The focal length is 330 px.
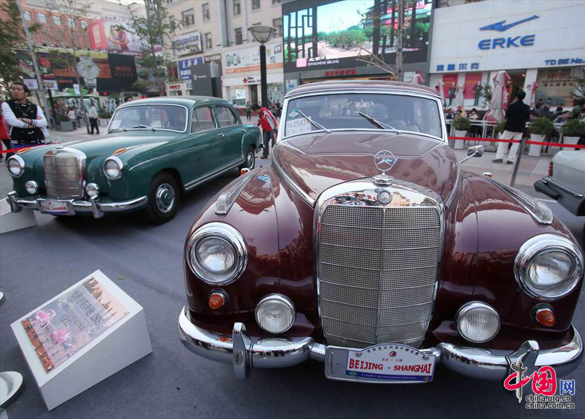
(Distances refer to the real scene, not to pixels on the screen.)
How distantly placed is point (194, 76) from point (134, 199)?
19.0 m

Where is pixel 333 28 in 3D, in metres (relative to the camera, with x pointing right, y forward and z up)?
(2.97, 23.52, 13.04)

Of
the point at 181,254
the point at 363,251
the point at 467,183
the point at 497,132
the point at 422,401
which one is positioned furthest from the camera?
the point at 497,132

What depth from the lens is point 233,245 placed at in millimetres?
1749

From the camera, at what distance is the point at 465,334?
1697mm

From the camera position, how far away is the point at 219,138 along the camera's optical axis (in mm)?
6160

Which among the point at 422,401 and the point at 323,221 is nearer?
the point at 323,221

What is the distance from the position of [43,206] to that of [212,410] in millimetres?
3737

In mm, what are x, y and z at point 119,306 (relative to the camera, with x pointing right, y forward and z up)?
(-1206, 2285, -681)

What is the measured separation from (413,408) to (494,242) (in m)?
1.12

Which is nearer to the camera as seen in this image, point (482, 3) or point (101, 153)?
point (101, 153)

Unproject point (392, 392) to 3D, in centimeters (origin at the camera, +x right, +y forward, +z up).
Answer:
(64, 210, -117)

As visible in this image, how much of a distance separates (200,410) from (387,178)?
5.76 feet

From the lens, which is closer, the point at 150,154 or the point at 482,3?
the point at 150,154

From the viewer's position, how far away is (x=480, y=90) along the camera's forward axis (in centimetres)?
1695

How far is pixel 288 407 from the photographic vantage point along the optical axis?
78.9 inches

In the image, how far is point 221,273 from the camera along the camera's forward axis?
1789 millimetres

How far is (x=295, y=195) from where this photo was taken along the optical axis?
2.05 metres

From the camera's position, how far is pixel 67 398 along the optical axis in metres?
2.04

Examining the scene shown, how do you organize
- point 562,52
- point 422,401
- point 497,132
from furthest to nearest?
point 562,52
point 497,132
point 422,401

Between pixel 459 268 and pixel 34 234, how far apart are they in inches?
215

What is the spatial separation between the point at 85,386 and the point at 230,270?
1320 mm

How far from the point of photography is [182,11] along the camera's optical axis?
3688 centimetres
